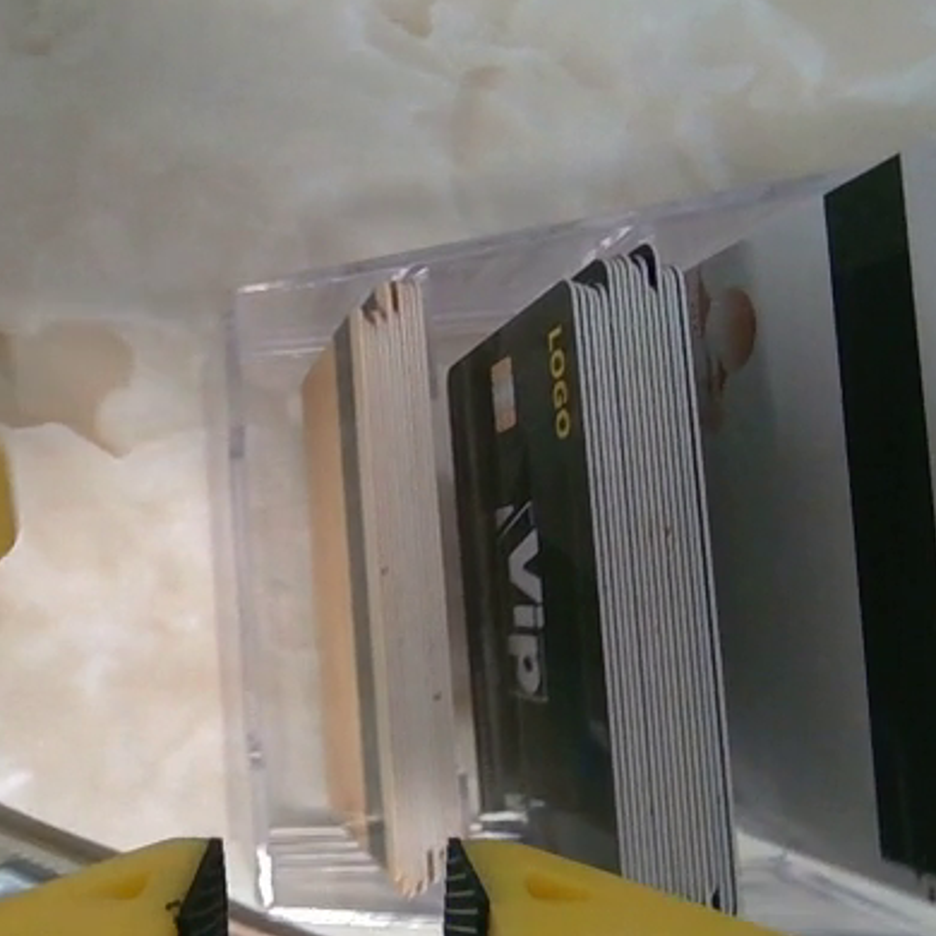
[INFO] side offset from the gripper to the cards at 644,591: right 3.9 cm
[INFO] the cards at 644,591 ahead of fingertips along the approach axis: 3.5 cm
